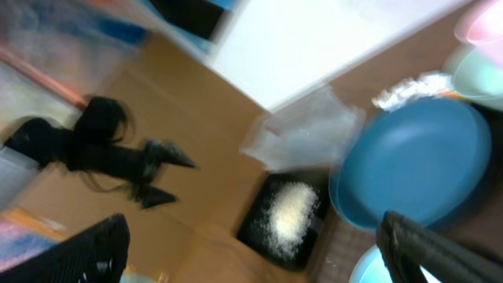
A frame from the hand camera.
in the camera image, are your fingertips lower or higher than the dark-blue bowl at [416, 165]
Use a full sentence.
In the camera image, the fingertips appear lower than the dark-blue bowl at [416, 165].
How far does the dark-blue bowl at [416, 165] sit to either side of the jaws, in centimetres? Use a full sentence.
The lateral move that lines the hand up with the dark-blue bowl at [416, 165] is 22.4 centimetres right.
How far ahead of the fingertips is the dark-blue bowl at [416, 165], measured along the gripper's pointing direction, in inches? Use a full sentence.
To be level with the dark-blue bowl at [416, 165], the gripper must still advance 8.9 inches.
